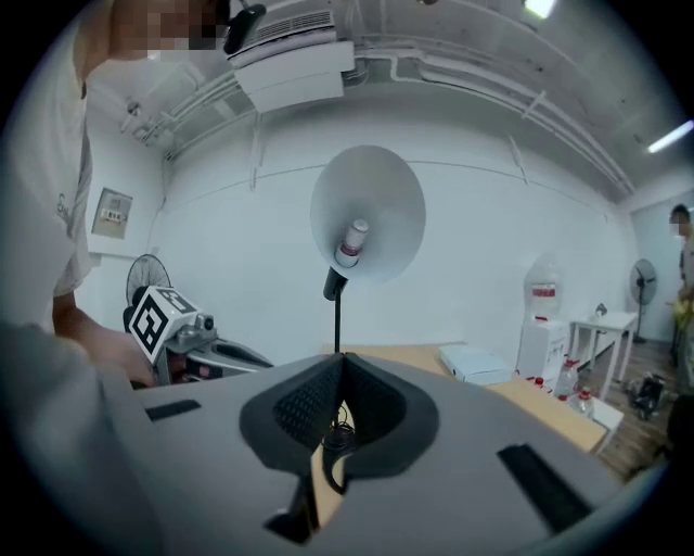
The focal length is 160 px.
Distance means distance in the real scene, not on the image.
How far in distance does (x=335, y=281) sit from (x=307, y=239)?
0.939 m

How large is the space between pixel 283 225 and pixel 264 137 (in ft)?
3.737

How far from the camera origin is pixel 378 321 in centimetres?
109.2

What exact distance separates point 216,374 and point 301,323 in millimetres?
1065

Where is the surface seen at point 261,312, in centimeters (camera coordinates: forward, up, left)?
(119.3, -29.4, 68.6)

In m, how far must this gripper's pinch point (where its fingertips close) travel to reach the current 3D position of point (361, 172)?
0.193

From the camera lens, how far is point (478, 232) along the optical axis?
1.037 metres

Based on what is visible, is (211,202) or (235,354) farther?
(211,202)

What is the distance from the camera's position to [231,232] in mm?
1266

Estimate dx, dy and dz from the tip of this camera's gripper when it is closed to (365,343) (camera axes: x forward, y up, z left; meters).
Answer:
(0.987, -0.428, -0.130)

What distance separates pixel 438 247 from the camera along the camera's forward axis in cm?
107.0

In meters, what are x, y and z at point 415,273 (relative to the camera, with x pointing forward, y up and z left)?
(1.081, 0.014, -0.465)

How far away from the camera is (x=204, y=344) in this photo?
0.163 m

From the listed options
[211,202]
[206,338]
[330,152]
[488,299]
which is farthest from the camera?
[211,202]

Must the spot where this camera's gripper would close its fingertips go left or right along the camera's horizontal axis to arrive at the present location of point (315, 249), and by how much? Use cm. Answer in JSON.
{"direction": "left", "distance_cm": 23.6}

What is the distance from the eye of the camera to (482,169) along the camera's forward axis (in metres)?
1.047

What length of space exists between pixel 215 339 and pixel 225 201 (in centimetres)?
170.8

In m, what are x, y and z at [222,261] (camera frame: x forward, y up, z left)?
(1.263, 0.126, 1.133)

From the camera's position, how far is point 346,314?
111.9cm

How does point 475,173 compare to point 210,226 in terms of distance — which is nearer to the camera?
point 475,173

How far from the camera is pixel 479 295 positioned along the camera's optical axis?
3.337 feet

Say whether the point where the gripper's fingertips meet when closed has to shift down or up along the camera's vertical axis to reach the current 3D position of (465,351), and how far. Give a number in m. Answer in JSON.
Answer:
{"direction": "down", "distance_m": 0.355}

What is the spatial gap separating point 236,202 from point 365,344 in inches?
65.16

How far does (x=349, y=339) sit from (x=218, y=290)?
1239mm

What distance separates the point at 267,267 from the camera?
1204mm

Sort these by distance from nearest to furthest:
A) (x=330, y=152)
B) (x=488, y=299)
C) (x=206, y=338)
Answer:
1. (x=206, y=338)
2. (x=488, y=299)
3. (x=330, y=152)

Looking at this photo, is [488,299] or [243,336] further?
[243,336]
